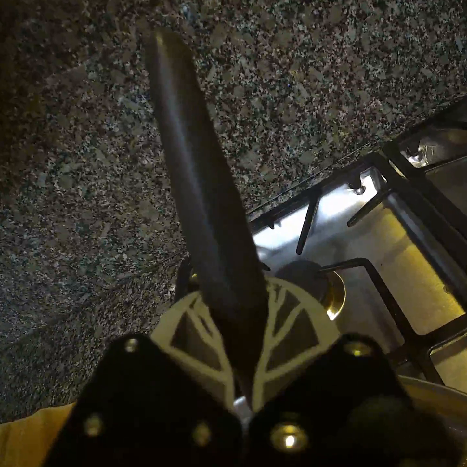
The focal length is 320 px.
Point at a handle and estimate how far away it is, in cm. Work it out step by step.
Location: (209, 206)
Opposite edges: (179, 219), (241, 200)
Size in pixels = √((241 − 179)² + (219 − 200)²) = 65 px
Real size ≈ 2.1 cm
Depth = focal length × real size / size in pixels = 320 × 2.1 / 65 = 10.3 cm
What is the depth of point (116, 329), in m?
0.468
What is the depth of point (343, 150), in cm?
46.1
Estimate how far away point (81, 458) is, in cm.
4.7
